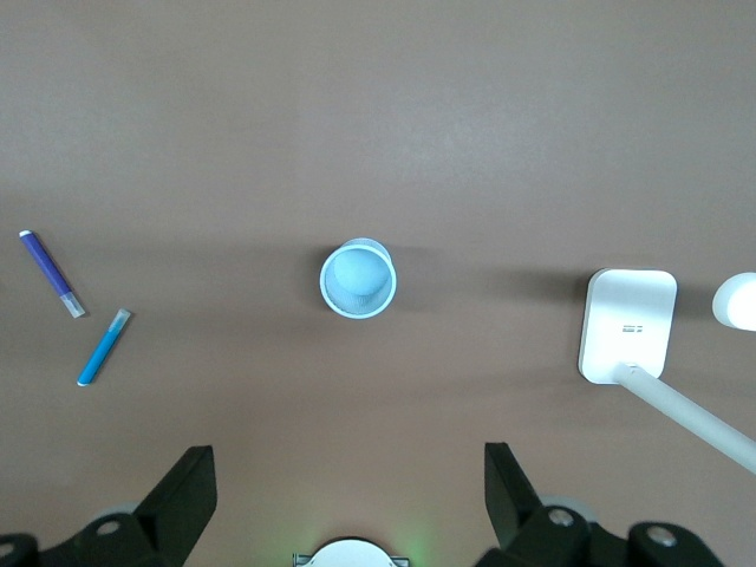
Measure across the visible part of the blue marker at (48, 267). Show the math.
Real span ≈ 13.4 cm
Edge pixels: (24, 231), (81, 316)
Apparent span = sqrt((81 - 24)^2 + (316 - 231)^2) = 102 px
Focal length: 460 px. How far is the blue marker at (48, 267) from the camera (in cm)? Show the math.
Distance = focal length * real span / apparent span = 460 * 13.4 / 102 = 60.4 cm
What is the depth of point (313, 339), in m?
0.66
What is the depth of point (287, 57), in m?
0.57
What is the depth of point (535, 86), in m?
0.58
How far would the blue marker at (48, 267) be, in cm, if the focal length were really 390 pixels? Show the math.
Distance = focal length * real span / apparent span = 390 * 13.4 / 102 = 51.2 cm
